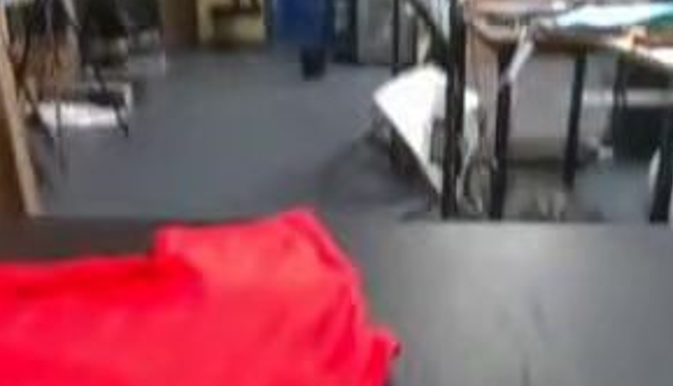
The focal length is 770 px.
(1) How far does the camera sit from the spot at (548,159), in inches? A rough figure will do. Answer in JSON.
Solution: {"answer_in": 143}
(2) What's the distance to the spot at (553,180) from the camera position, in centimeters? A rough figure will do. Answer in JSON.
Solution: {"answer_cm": 332}
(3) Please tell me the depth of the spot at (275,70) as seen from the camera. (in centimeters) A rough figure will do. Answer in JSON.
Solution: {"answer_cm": 628}
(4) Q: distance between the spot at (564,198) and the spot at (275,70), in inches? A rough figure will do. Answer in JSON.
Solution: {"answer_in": 146}
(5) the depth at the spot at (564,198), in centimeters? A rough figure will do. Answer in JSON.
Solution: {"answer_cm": 297}
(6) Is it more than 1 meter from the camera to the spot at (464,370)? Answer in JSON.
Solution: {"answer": false}
